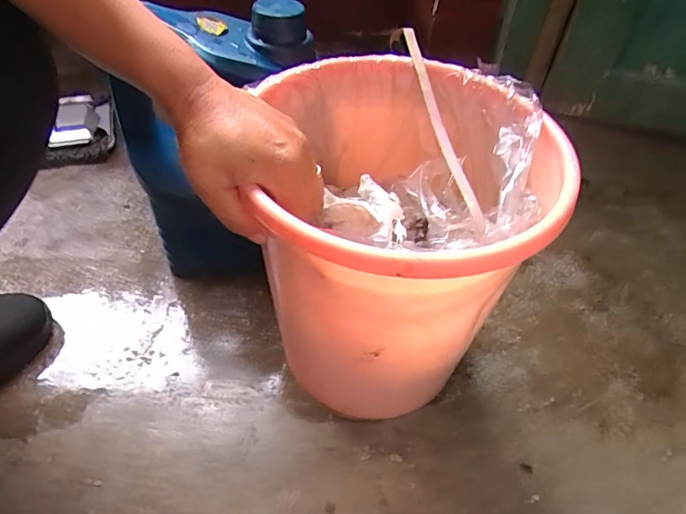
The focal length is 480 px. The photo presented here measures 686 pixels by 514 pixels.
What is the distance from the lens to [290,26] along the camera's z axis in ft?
1.297

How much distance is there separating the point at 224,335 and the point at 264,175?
28.8cm

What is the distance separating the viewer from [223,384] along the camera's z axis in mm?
497

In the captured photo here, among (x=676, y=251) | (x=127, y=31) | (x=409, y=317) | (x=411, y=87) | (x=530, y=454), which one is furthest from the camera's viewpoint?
(x=676, y=251)

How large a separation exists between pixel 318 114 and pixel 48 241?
40.1cm

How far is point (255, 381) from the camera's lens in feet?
1.643

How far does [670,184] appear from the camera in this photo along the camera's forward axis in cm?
70.0

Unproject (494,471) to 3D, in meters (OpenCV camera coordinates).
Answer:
(0.139, 0.198, 0.446)

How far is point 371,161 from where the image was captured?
1.588ft

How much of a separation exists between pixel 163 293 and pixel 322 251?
1.166ft

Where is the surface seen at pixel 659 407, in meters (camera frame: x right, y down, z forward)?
(0.318, 0.151, 0.486)

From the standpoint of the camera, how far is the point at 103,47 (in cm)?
28.7

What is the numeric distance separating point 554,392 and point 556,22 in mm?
566

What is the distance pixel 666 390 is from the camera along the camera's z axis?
498 millimetres

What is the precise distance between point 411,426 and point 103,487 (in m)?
0.284

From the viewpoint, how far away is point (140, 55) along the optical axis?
281mm

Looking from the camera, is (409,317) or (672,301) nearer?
(409,317)

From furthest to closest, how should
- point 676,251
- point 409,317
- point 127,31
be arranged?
point 676,251, point 409,317, point 127,31

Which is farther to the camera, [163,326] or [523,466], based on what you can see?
[163,326]

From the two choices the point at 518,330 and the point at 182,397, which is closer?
the point at 182,397

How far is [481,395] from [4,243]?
587mm

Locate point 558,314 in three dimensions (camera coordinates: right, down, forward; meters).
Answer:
(0.252, 0.067, 0.565)

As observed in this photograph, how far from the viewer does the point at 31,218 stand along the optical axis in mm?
623
